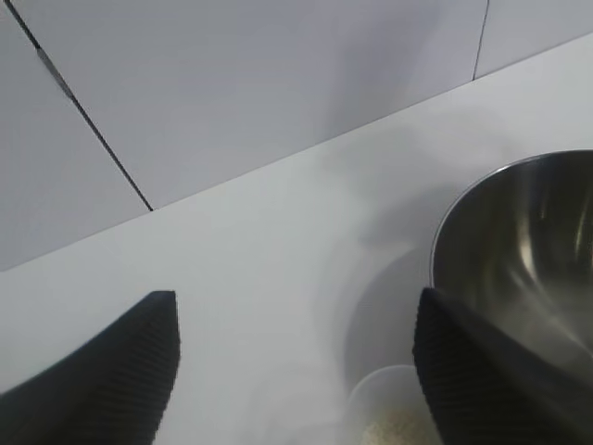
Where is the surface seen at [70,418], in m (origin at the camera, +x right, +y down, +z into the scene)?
(-0.032, 0.029, 0.067)

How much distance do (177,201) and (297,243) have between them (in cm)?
15.4

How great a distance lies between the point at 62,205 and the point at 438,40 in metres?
0.418

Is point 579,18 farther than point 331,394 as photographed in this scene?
Yes

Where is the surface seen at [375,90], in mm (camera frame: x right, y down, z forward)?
(80, -131, 523)

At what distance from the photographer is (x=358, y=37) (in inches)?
18.26

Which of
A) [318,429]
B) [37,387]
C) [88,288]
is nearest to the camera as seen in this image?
[37,387]

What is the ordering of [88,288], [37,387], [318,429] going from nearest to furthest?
[37,387] < [318,429] < [88,288]

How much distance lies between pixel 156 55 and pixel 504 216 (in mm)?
294

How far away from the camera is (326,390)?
0.360 meters

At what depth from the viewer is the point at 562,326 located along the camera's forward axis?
1.138 feet

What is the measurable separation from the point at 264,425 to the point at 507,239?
8.76 inches

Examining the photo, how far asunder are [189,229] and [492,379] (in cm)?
44.3

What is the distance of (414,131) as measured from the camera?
0.536 meters

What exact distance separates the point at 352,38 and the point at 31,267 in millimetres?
401

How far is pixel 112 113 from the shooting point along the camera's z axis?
0.416 meters

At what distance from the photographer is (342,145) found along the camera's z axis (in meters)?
0.542

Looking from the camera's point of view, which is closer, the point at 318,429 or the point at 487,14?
the point at 318,429

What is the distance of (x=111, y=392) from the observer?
8.1 cm

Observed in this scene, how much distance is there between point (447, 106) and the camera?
55.4cm

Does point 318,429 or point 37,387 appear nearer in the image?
point 37,387

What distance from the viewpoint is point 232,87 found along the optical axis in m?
0.446

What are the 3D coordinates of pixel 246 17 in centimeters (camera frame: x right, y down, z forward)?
(-4.6, -15.9, 39.6)
